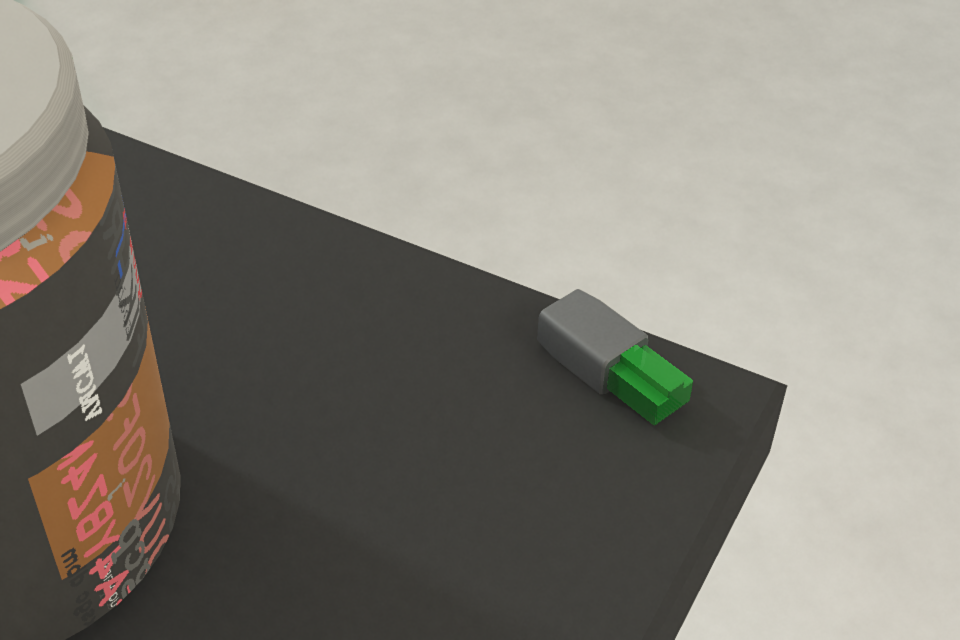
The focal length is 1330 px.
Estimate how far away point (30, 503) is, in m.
0.221
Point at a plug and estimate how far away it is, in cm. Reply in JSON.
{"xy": [612, 355], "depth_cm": 29.6}
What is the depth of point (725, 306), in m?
1.505
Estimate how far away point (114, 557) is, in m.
0.245
